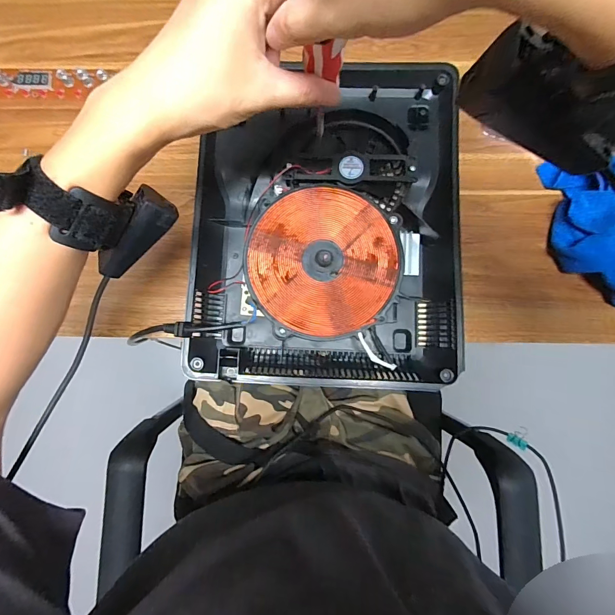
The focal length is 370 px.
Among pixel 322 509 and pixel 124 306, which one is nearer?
pixel 322 509

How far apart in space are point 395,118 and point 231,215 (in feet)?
0.71

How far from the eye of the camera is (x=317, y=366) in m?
0.40

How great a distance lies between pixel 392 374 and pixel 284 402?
0.18 meters

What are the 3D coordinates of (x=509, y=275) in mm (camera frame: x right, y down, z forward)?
(225, -36, 437)

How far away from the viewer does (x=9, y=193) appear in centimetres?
18.2

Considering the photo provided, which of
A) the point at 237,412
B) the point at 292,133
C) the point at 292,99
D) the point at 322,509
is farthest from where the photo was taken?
the point at 237,412

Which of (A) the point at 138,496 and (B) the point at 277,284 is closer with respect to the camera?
(B) the point at 277,284

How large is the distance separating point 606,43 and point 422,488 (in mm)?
532

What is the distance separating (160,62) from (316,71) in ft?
0.31

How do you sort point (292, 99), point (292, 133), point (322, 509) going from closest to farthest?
point (292, 99), point (322, 509), point (292, 133)

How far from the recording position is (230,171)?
406mm

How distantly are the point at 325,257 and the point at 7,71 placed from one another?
46.6 centimetres

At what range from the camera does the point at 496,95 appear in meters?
0.16

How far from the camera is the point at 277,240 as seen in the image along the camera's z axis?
375 mm

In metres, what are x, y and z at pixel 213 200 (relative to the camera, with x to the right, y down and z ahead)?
(-0.108, -0.122, 0.409)

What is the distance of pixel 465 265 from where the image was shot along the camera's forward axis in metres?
0.44

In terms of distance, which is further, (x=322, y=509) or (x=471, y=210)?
(x=471, y=210)

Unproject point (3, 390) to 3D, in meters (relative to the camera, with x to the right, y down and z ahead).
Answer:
(-0.197, 0.054, 0.226)

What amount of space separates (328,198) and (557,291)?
0.923ft

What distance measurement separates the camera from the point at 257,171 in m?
0.41

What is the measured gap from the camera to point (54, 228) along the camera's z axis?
7.95 inches

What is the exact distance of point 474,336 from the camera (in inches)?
16.92
